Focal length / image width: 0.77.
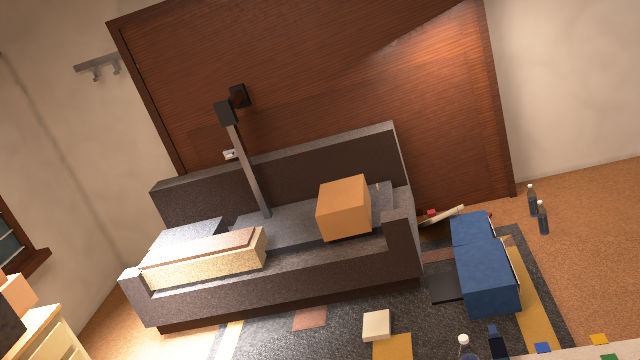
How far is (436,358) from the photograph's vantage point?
294.8 centimetres

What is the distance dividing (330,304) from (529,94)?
2.338 m

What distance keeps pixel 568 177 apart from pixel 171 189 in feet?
11.238

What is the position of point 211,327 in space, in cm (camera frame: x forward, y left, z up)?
(394.7, 86.2, -117.2)

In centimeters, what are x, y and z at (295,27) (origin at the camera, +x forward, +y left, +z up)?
(381.3, 18.8, 117.1)

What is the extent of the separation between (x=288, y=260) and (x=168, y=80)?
5.938ft

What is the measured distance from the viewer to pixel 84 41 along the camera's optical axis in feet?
13.976

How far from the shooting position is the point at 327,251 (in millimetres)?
3568

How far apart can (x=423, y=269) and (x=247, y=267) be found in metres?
1.309

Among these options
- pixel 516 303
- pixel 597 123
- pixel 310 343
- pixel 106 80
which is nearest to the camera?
pixel 516 303

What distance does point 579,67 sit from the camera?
3934mm

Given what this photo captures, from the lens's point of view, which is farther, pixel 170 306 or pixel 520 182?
pixel 520 182

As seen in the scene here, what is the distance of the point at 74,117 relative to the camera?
15.070ft

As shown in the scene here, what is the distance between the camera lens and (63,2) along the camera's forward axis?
13.547 ft

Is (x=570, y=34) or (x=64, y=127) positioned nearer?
(x=570, y=34)

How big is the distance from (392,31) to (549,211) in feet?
6.122

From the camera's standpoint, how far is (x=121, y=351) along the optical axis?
4.040 metres

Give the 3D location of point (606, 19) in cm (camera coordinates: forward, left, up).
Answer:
(375.9, -216.8, 121.5)

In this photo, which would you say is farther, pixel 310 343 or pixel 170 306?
pixel 170 306

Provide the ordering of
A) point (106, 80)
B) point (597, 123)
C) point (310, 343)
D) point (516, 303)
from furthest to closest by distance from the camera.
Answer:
point (106, 80), point (597, 123), point (310, 343), point (516, 303)

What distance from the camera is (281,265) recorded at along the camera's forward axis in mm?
3595

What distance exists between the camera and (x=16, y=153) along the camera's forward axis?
14.066ft

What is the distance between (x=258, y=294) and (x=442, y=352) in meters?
1.365
